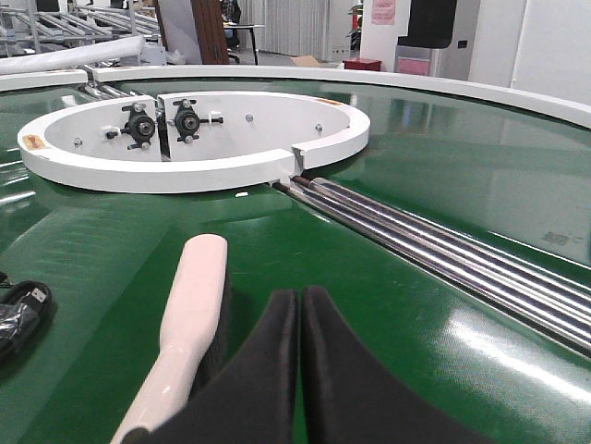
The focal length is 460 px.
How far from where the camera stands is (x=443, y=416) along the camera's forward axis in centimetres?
6.3

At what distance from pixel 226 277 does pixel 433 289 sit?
19.6cm

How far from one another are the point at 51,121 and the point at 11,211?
320 mm

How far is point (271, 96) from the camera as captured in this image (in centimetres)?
113.4

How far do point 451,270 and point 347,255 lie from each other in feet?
0.34

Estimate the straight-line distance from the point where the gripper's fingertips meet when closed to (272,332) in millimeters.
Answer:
29

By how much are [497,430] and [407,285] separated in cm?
16.3

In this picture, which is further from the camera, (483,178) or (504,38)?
(504,38)

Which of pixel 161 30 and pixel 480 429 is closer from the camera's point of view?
pixel 480 429

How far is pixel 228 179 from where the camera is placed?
25.03 inches

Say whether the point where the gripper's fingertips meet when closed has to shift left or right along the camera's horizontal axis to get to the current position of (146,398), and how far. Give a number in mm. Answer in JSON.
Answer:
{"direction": "left", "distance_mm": 70}

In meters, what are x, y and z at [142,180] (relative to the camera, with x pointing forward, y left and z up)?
(0.617, 0.207, 0.035)

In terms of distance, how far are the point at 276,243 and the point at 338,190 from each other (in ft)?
0.62

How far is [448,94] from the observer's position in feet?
4.56

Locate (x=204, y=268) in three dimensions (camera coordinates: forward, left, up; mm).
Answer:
(355, 72, -48)

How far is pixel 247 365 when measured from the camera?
0.08m

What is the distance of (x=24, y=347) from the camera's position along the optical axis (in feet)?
1.17

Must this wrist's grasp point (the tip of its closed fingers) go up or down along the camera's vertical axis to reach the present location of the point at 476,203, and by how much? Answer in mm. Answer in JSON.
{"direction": "up", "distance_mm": 35}

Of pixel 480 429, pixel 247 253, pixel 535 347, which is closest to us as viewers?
pixel 480 429

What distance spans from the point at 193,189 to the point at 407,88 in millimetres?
1061

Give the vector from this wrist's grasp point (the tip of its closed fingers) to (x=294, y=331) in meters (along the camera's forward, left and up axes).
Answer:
(-0.022, 0.001, 0.003)

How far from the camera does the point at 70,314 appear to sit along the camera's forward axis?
39.2cm

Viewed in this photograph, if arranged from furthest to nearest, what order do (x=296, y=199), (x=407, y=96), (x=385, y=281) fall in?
(x=407, y=96)
(x=296, y=199)
(x=385, y=281)

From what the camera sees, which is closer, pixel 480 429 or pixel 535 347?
pixel 480 429

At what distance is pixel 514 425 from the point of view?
292 millimetres

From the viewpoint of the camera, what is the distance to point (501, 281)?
44.4 centimetres

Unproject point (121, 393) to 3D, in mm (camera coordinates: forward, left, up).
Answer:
(314, 120, -128)
